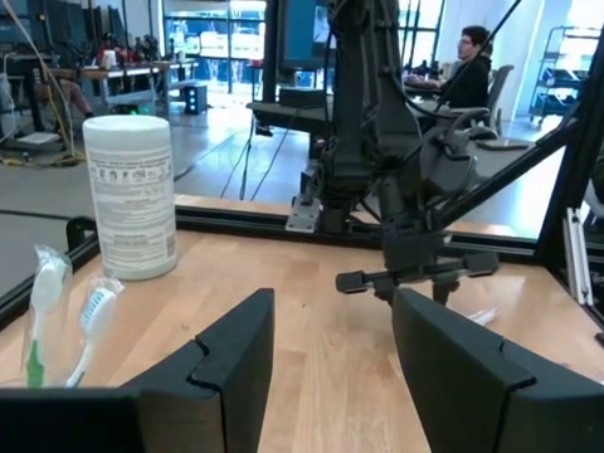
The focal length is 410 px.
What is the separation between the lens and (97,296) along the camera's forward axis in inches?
9.19

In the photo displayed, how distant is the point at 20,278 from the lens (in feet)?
6.635

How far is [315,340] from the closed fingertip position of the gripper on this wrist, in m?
0.374

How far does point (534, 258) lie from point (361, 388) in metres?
0.435

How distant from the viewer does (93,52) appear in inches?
165.51

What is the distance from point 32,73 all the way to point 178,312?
433.2 centimetres

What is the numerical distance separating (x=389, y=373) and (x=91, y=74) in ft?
14.189

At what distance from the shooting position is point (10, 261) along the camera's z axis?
7.124ft

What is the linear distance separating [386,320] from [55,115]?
4.404 m

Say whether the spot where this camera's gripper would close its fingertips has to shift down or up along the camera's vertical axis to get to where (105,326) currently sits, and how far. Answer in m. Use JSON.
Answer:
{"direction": "down", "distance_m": 0.039}

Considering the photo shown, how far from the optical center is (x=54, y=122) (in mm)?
4107

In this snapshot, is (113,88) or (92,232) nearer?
(92,232)

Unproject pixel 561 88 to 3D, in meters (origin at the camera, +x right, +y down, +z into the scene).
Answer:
(2.846, -1.509, 4.501)

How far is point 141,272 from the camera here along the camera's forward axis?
553 millimetres

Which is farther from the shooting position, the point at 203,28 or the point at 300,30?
the point at 203,28

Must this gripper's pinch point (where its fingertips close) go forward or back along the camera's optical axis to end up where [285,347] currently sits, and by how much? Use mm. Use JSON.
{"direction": "forward", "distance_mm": 343}

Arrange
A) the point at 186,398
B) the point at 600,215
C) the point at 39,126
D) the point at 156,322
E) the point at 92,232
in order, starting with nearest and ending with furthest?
the point at 186,398 < the point at 156,322 < the point at 92,232 < the point at 600,215 < the point at 39,126

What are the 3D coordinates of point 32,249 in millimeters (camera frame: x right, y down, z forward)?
(-1560, 135, 2305)

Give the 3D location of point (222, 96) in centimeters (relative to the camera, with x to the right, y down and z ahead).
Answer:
(-98.6, -160.0, 500.7)

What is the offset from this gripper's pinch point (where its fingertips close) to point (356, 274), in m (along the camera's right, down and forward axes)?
(0.056, 0.036, 0.367)

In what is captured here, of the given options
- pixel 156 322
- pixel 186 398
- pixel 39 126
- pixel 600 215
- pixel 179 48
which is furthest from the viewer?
pixel 179 48

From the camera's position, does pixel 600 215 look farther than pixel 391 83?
Yes

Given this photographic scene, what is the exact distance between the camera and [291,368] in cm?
42.4

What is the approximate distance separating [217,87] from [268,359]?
5286mm

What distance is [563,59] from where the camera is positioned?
14.667 feet

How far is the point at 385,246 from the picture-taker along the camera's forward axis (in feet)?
1.419

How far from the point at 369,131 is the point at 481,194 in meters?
0.263
